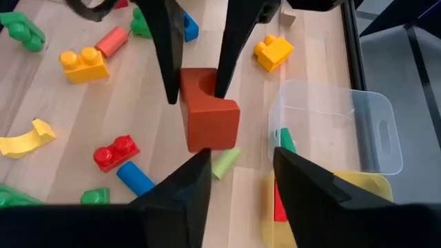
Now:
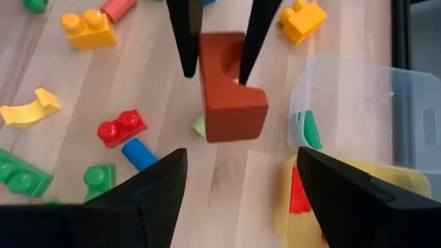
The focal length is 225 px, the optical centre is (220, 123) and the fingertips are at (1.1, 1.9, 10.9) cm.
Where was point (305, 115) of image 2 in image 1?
[281, 131]
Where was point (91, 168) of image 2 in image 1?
[88, 192]
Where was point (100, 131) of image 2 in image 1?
[96, 156]
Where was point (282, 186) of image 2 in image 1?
[266, 198]
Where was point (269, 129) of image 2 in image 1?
[251, 146]
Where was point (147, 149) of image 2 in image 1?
[140, 171]
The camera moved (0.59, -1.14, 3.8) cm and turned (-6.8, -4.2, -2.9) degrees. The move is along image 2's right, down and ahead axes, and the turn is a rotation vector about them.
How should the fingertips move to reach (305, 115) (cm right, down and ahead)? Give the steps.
Same point in image 1: (281, 131)
Lens distortion: small
With the camera's turn undone = (281, 131) rotated by (6.8, 4.2, 2.9) degrees = (299, 108)
Disparity in y = 108 - 115 = -7 px, too small to triangulate
Depth ≈ 34.4 cm
Right of the camera = (x - centre x) × depth / focal length = (305 - 220) × 34.4 / 225 = 13.0 cm
Down from the camera = (y - centre y) × depth / focal length = (115 - 123) × 34.4 / 225 = -1.2 cm
From the fingertips = (right, down, depth) - fingertips = (13.0, -1.2, 34.4) - (1.1, 1.9, 10.9) = (11.9, -3.1, 23.5) cm
Between the fingers? no
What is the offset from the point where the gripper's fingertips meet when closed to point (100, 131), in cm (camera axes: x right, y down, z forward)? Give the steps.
Same point in image 1: (96, 156)
Lens distortion: small
With the camera's turn undone = (96, 156) rotated by (6.8, 4.2, 2.9) degrees = (117, 123)
Disparity in x = 117 - 100 = 17 px
Pixels from centre = 117 - 220 = -103 px
Depth = (focal length × move right - pixels from centre × move ahead) / disparity = (225 × 0.59 - (-103) × 3.8) / 17 = (132.75 - (-391.4)) / 17 = 524.15 / 17 = 30.8 cm
Right of the camera ≈ -16.6 cm
Down from the camera ≈ 1.0 cm
From the fingertips = (right, down, depth) - fingertips = (-16.6, 1.0, 30.8) - (1.1, 1.9, 10.9) = (-17.7, -0.9, 19.9) cm
Between the fingers? no
